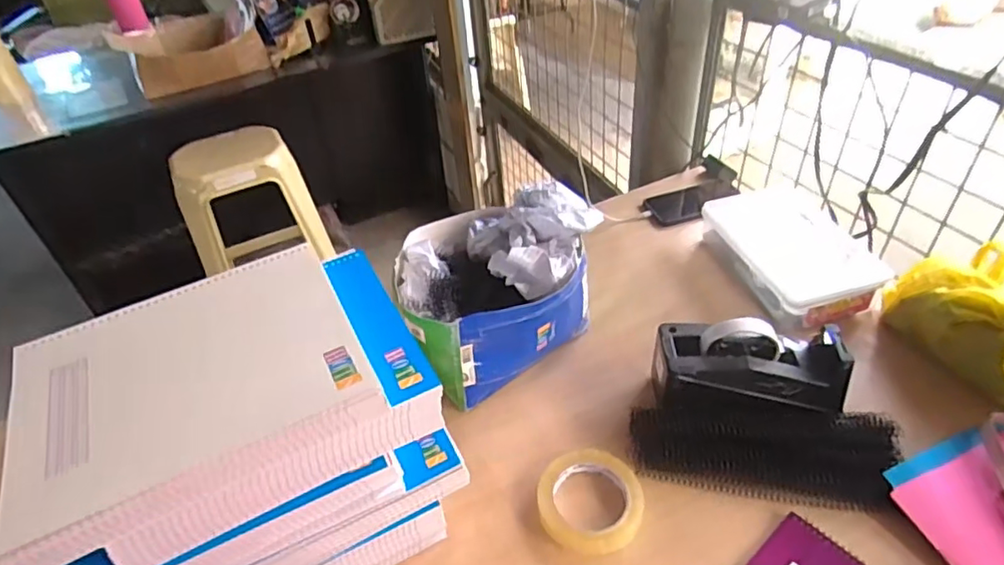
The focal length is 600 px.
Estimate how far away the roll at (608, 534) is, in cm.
60.8
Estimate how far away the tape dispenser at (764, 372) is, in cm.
66.4
